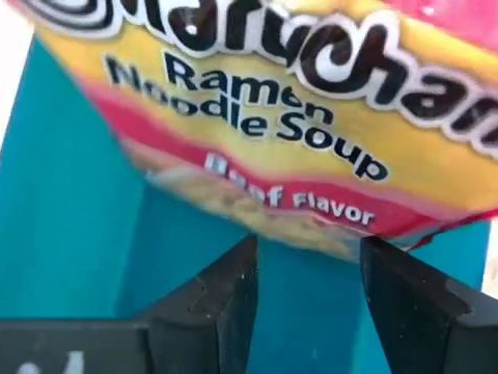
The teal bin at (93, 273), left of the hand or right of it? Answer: Left.
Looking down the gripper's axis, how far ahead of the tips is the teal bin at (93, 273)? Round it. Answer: 2 centimetres.
